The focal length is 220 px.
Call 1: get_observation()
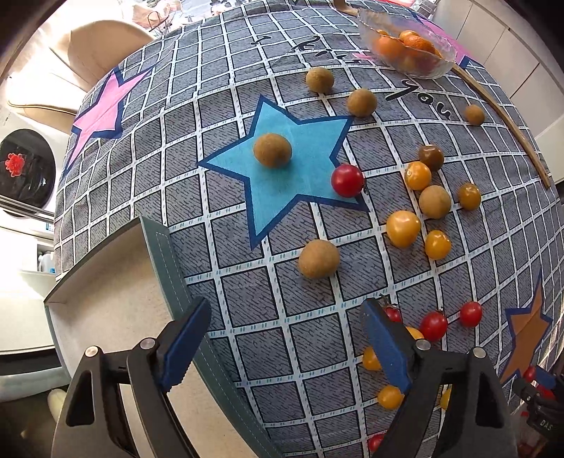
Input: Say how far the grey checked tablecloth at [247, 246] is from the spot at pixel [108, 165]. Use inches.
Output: 7.6
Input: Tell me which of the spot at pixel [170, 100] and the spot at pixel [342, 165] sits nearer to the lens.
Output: spot at pixel [342, 165]
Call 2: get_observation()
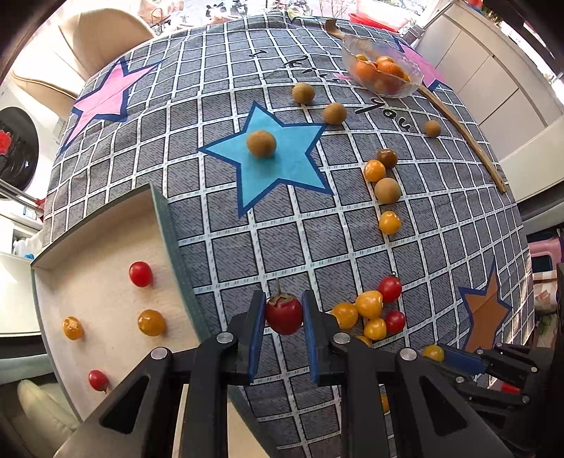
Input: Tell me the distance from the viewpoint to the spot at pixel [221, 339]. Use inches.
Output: 3.1
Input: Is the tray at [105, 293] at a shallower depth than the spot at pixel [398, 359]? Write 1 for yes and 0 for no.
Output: 0
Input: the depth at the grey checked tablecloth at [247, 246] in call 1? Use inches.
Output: 6.0
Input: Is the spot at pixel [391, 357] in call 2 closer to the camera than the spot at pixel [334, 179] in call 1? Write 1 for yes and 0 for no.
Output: 1
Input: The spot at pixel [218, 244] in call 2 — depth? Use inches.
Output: 7.0
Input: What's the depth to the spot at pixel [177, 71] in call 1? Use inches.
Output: 7.8
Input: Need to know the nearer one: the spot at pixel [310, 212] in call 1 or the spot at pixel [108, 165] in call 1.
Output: spot at pixel [310, 212] in call 1
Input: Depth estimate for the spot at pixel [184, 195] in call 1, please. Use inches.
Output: 6.4
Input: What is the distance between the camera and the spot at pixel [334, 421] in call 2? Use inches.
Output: 5.9
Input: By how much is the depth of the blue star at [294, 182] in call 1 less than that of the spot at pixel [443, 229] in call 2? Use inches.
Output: 1.7
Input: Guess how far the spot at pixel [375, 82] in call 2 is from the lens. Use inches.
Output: 8.2
